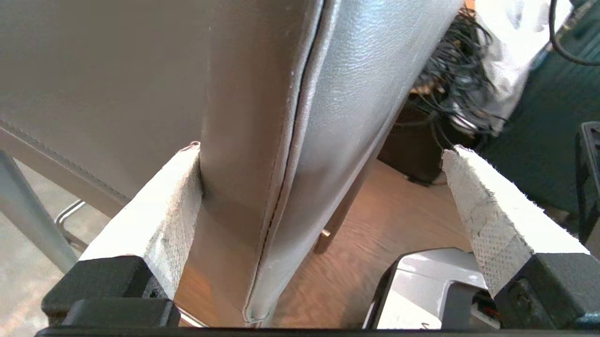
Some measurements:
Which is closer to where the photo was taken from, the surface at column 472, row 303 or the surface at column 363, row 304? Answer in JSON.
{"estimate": "surface at column 472, row 303"}
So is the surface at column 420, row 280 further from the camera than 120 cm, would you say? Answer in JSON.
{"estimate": false}
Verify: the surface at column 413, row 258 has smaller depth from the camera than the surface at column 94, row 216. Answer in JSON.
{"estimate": true}
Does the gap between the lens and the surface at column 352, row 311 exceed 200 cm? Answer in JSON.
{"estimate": false}
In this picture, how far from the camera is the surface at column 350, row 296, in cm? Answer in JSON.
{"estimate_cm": 74.5}
